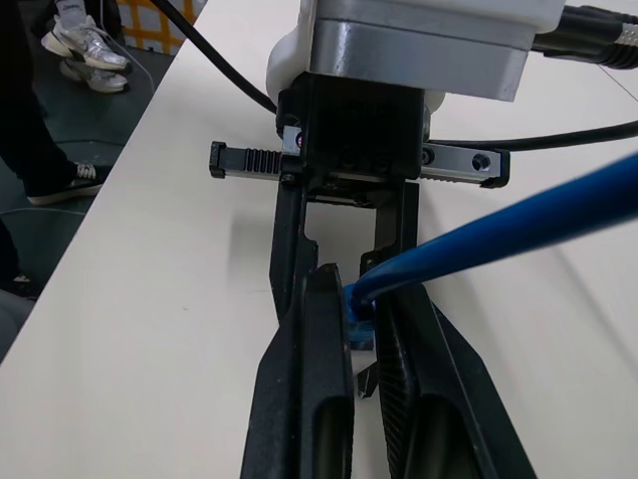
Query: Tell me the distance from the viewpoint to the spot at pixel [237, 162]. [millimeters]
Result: 145
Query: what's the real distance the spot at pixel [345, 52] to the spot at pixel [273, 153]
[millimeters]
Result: 71
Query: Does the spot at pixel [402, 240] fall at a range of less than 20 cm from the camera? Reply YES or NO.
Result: YES.
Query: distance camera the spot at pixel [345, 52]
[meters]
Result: 0.08
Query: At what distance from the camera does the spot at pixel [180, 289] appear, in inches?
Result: 7
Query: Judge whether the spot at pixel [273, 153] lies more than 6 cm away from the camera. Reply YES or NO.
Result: YES.
